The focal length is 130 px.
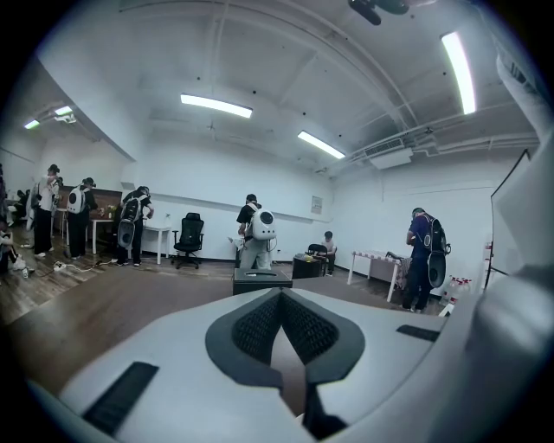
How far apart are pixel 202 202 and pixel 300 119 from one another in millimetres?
3024

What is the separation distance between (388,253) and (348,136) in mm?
2848

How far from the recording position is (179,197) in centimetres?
270.5

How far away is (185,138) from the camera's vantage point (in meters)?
2.587

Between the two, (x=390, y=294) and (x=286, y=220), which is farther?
(x=286, y=220)

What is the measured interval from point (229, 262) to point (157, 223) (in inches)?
81.13

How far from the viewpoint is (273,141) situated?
3220 mm

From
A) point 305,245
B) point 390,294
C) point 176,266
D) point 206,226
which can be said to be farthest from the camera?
point 305,245

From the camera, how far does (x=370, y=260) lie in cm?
309.2

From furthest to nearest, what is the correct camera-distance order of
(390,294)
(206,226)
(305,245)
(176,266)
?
(305,245), (206,226), (176,266), (390,294)

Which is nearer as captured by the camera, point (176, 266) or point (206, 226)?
point (176, 266)

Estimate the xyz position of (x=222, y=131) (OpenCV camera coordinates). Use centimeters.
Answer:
(-142.8, -228.3, 272.0)

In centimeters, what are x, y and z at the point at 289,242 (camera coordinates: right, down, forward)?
(30.6, 61.3, 396.7)

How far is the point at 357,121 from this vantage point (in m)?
2.185

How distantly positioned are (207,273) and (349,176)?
192.86 inches

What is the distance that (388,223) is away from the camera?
2.802 metres

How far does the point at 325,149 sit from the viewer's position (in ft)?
8.454

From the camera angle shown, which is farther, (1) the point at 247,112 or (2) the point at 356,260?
(2) the point at 356,260

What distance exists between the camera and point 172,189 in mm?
2587

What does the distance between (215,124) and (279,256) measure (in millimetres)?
3936

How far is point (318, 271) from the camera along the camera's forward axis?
2.618 metres

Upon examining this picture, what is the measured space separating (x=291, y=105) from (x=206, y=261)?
404.6 cm

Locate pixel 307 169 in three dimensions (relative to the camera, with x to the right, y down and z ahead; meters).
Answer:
(0.941, -1.794, 4.152)
